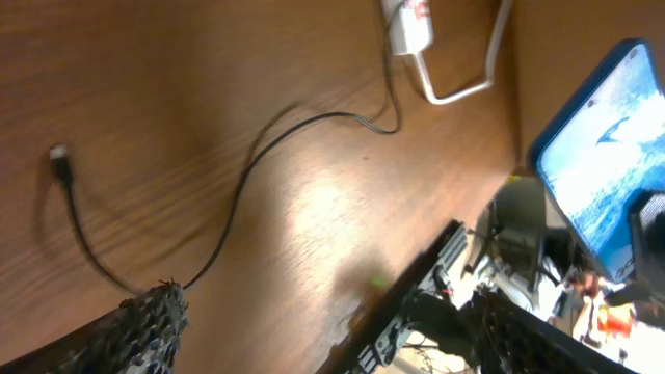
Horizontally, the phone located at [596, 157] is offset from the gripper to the right.
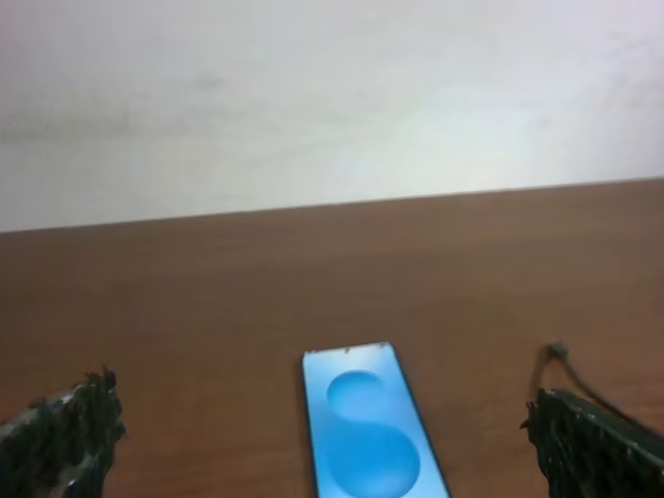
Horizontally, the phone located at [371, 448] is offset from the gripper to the right.
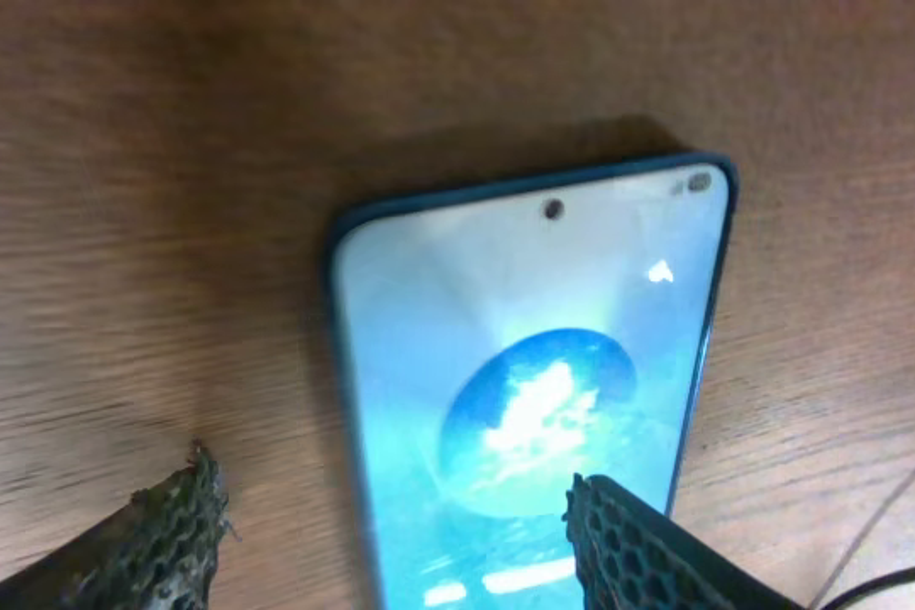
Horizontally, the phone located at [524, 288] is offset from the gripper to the right.
